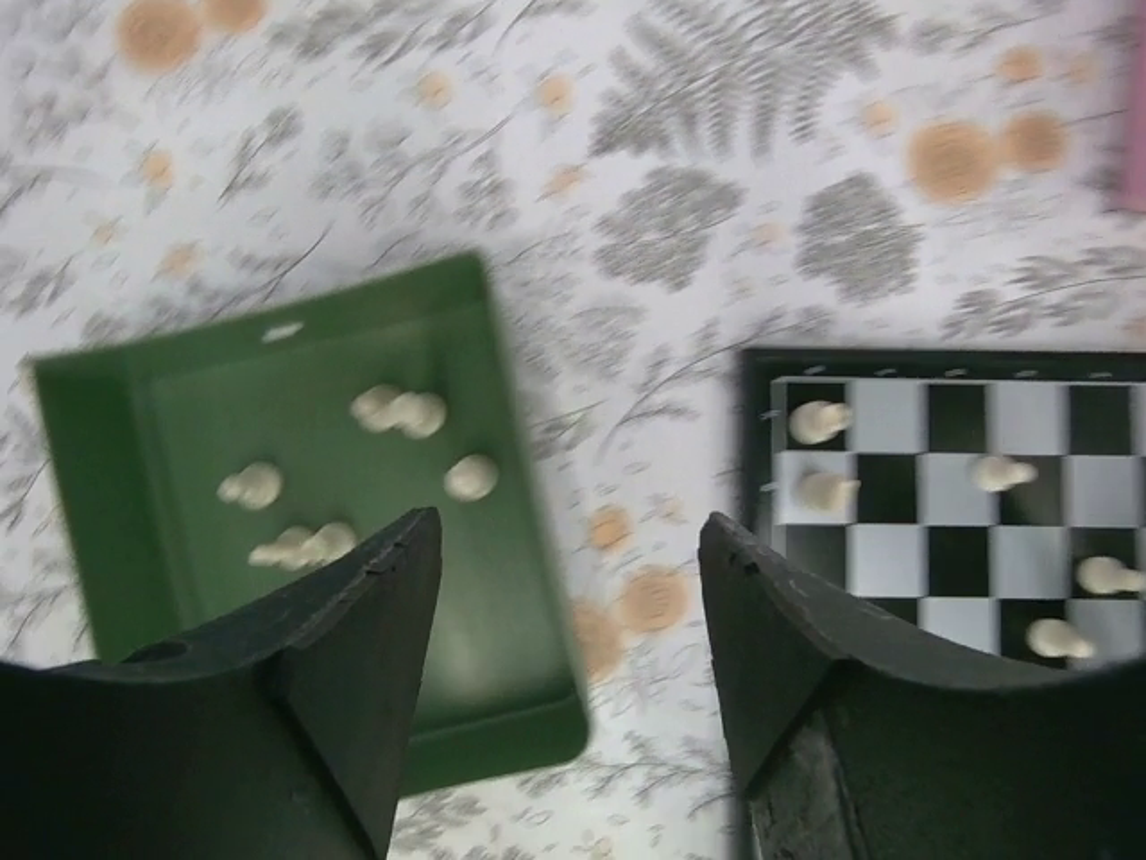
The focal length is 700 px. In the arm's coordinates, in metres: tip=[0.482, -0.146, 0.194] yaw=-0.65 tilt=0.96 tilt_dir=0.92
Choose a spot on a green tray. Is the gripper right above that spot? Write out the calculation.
Green tray: at (153, 420)
Spot straight below the gripper: (570, 512)
Offset right in the image ≈ -0.198 m
Offset up in the image ≈ 0.041 m
Image right, in the arm's axes = (cos(yaw), sin(yaw)) = (cos(-0.65), sin(-0.65)) = (0.796, -0.605)
Image up, in the arm's axes = (-sin(yaw), cos(yaw)) = (0.605, 0.796)
Move = offset right * image right + offset up * image up = -0.198 * (0.796, -0.605) + 0.041 * (0.605, 0.796) = (-0.133, 0.152) m
Target = tip + move = (0.482, -0.146) + (-0.133, 0.152) = (0.349, 0.006) m
Length of the move = sqrt((-0.133)^2 + 0.152^2) = 0.202 m
Lined up (within 0.02 m)? 0.202 >= 0.02, so no
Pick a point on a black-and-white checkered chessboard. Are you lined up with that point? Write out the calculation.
Black-and-white checkered chessboard: at (969, 563)
Spot straight below the gripper: (570, 512)
Offset right in the image ≈ 0.176 m
Offset up in the image ≈ -0.022 m
Image right, in the arm's axes = (cos(yaw), sin(yaw)) = (cos(-0.65), sin(-0.65)) = (0.796, -0.605)
Image up, in the arm's axes = (-sin(yaw), cos(yaw)) = (0.605, 0.796)
Move = offset right * image right + offset up * image up = 0.176 * (0.796, -0.605) + (-0.022) * (0.605, 0.796) = (0.127, -0.124) m
Target = tip + move = (0.482, -0.146) + (0.127, -0.124) = (0.609, -0.270) m
Length of the move = sqrt(0.127^2 + (-0.124)^2) = 0.177 m
Lined up (within 0.02 m)? 0.177 >= 0.02, so no
